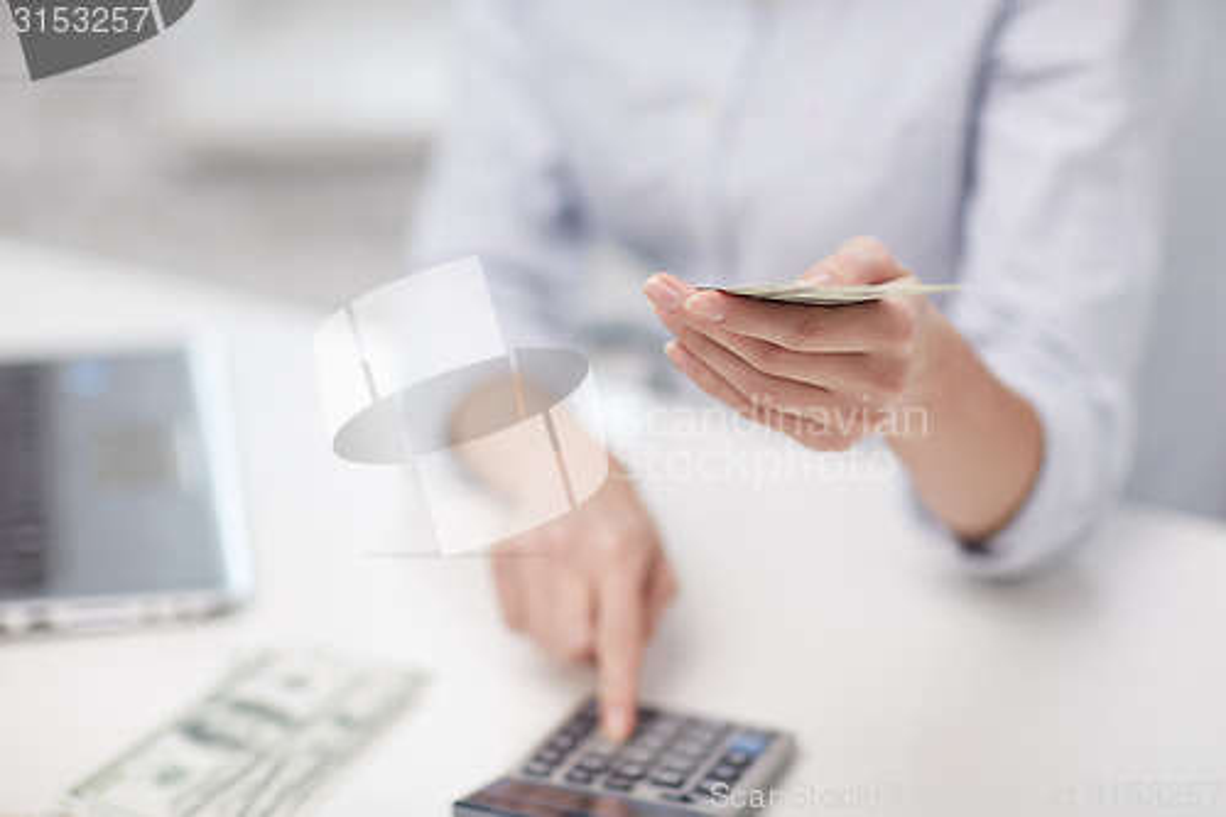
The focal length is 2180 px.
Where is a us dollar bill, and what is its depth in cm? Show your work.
Location: (256, 739)
Opposite edges: (72, 805), (422, 673)
Apparent size = sqrt((422 - 72)^2 + (805 - 673)^2) = 374 px
Actual size: about 14.5 cm
Depth = focal length * actual size / apparent size = 2180 * 14.5 / 374 = 84.5 cm
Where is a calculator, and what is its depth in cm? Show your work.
Location: (638, 769)
Opposite edges: (457, 803), (793, 751)
Apparent size = sqrt((793 - 457)^2 + (803 - 751)^2) = 340 px
Actual size: about 12.6 cm
Depth = focal length * actual size / apparent size = 2180 * 12.6 / 340 = 80.8 cm
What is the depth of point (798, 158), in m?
1.017
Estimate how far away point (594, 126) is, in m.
1.103
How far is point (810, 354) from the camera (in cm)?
72.2
